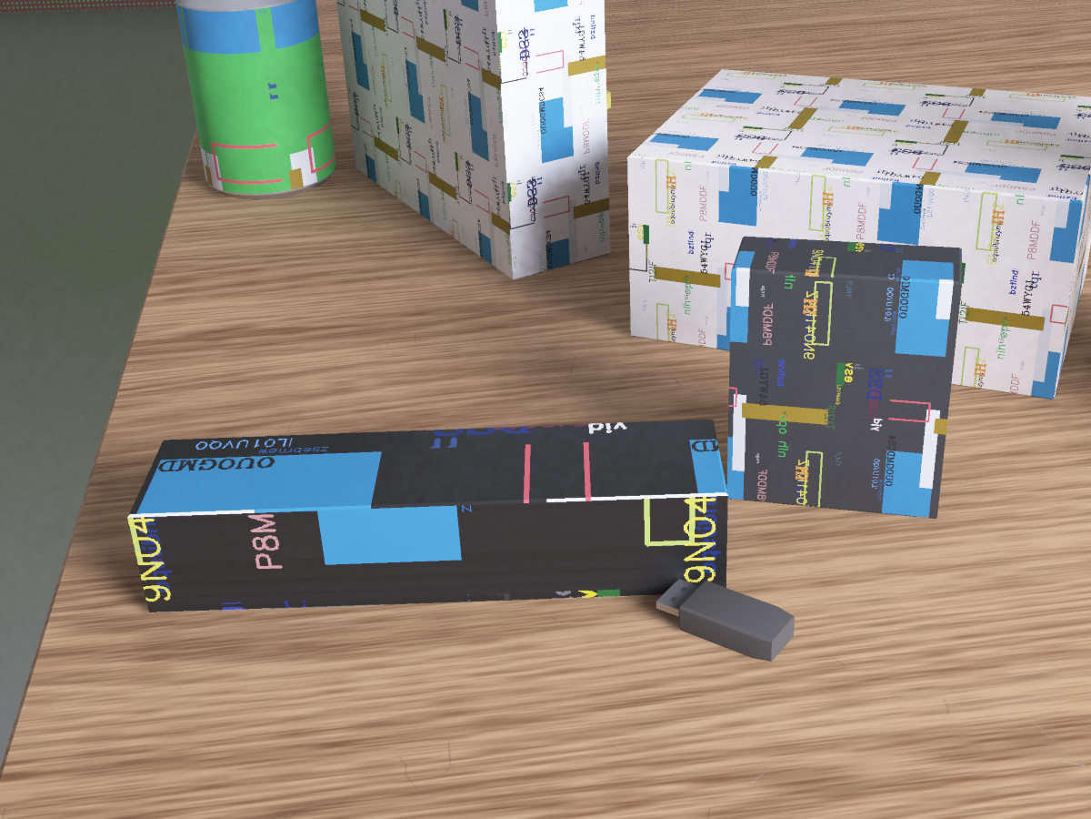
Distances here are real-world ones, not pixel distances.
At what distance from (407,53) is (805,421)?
0.333 meters

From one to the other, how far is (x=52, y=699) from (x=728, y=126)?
357 millimetres

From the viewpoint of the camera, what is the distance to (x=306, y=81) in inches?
30.55

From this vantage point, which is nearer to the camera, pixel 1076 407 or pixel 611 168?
pixel 1076 407

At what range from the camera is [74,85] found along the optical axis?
3.404 meters

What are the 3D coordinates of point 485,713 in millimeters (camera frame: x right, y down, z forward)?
(-18, 89, 419)

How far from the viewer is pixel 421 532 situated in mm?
452

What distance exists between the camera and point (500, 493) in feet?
1.478

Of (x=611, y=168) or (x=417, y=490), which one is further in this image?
(x=611, y=168)

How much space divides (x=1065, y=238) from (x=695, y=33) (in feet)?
1.877

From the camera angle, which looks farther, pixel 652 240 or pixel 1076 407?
pixel 652 240

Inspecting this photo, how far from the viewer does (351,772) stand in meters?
0.401

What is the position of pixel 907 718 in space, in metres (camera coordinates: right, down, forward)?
(0.104, 0.088, 0.409)

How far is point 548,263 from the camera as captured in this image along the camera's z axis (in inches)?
27.21

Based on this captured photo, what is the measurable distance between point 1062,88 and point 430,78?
0.433m

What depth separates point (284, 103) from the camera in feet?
2.528

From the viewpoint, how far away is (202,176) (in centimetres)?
83.3
